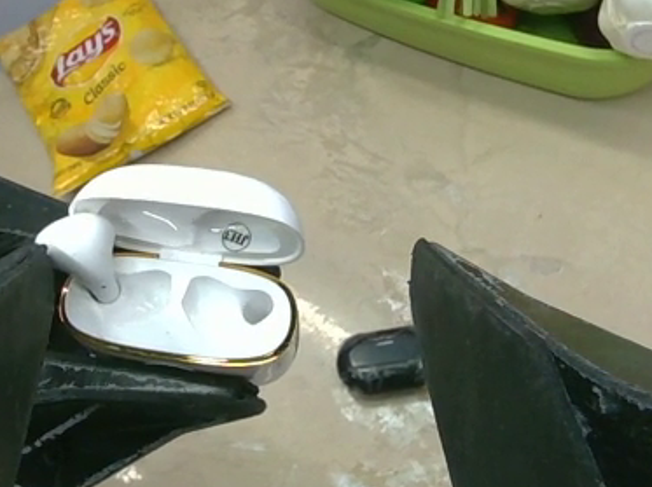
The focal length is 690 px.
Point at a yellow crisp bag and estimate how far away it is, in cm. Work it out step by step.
Location: (110, 86)
Edges: (34, 118), (175, 34)
Span in pixels = √((175 - 34)² + (118 - 34)²) = 164 px
Real span ≈ 15.9 cm
Depth = focal length · real span / span in pixels = 690 · 15.9 / 164 = 66.9 cm
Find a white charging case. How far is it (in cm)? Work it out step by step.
Location: (196, 308)
Edges: (174, 363), (195, 167)
Span in pixels = √((195 - 174)² + (363 - 167)²) = 197 px
Real span ≈ 4.2 cm
Depth = focal length · real span / span in pixels = 690 · 4.2 / 197 = 14.7 cm
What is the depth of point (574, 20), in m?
0.48
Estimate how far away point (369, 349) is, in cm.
43.2
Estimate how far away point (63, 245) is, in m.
0.14
